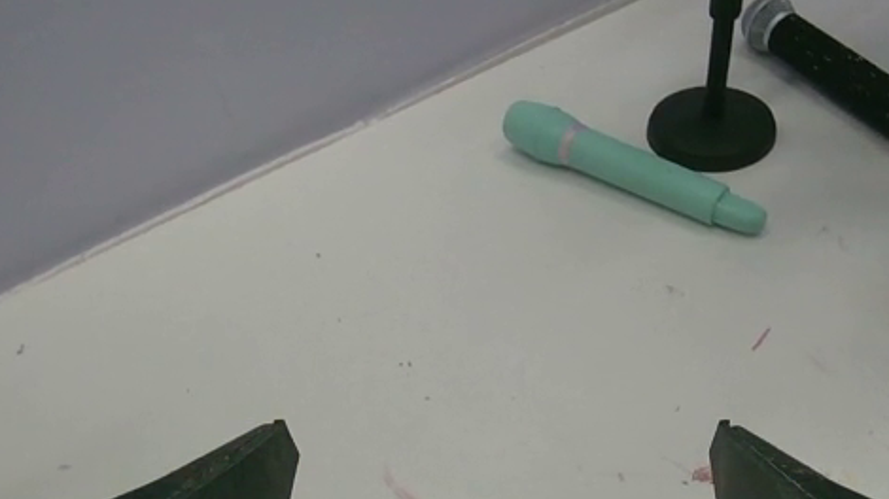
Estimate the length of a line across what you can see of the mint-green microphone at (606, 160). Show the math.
Actual size ~ 23.4 cm
Opposite edges: (505, 114), (760, 231)
Apparent size = sqrt((760 - 505)**2 + (231 - 114)**2) = 281 px
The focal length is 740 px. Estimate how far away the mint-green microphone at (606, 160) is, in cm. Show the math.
Distance = focal length * actual size / apparent size = 740 * 23.4 / 281 = 61.6 cm
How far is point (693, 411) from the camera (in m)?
0.469
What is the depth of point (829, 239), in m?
0.554
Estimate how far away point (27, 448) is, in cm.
49.4
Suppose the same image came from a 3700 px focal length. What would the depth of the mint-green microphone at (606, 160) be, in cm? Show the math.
Distance = focal length * actual size / apparent size = 3700 * 23.4 / 281 = 308.1 cm
